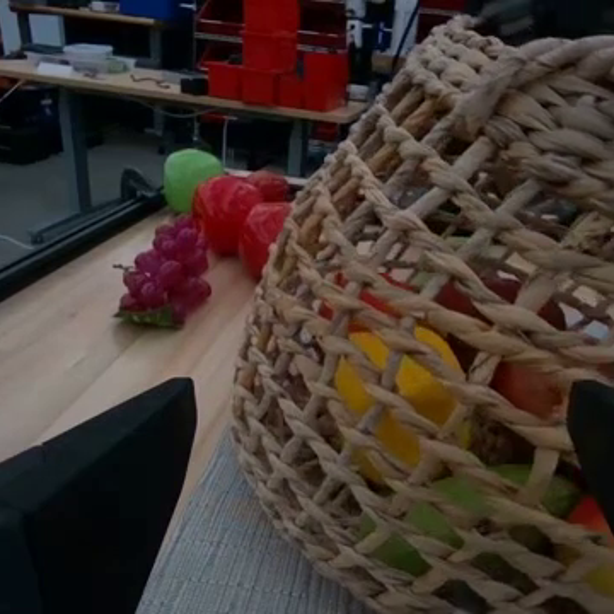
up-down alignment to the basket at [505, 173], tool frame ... 0.040 m up.
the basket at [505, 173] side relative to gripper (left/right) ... Right.
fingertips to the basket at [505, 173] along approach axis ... 0.057 m.
